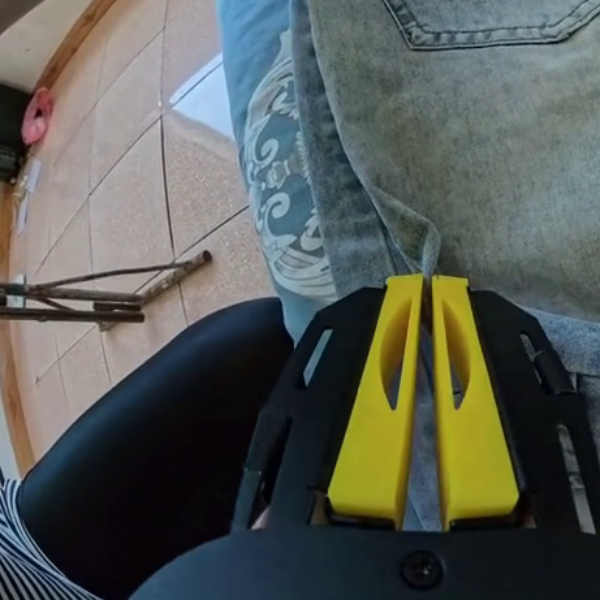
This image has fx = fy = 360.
Q: How far from the camera would you say the surface at [258, 164] is in inches? Number only.
A: 12
Q: Find out if the surface at [267, 354] is farther than 20 in from the camera
A: no
Q: Quick one: depth of the surface at [279, 132] in inches? Number only.
A: 11
Q: Find the depth of the surface at [120, 141]. [inches] Number only.
A: 65
Q: How far apart, point to point, are the surface at [233, 259] and the surface at [120, 141] in inches? Number only.
A: 43
Q: Which of the surface at [231, 253] and the surface at [263, 30] is the camera farther from?
A: surface at [231, 253]
